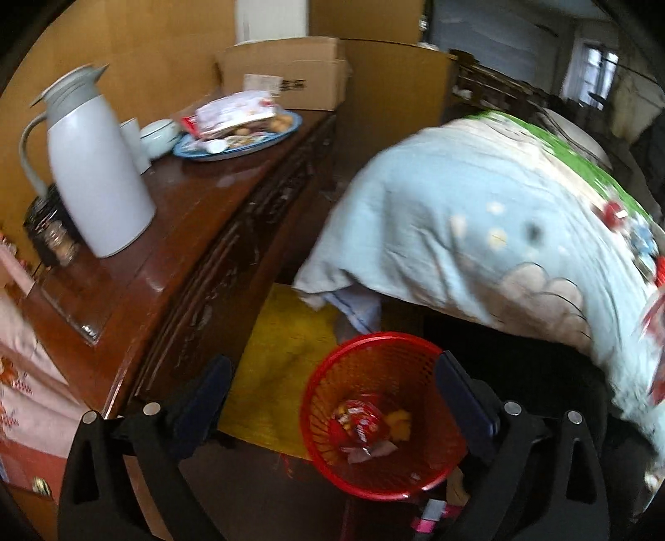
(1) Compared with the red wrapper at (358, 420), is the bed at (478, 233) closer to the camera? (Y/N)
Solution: Y
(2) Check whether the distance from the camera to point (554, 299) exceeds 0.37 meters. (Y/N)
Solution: N
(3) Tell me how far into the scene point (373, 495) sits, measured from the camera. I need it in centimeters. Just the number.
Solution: 19.2
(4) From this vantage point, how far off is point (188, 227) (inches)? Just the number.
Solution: 12.7
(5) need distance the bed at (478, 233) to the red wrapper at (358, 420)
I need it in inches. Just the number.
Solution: 13.2
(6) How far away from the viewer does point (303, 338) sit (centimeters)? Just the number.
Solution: 50.4
